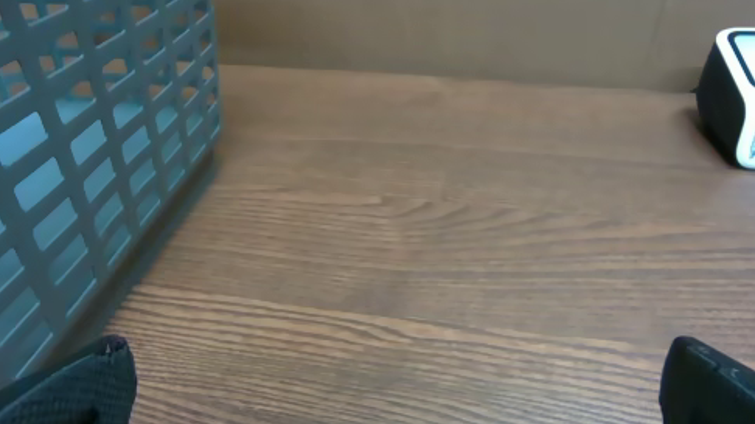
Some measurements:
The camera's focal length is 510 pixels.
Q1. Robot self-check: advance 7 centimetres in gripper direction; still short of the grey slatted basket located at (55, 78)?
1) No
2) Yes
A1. 2) Yes

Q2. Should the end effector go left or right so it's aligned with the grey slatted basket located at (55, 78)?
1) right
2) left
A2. 2) left

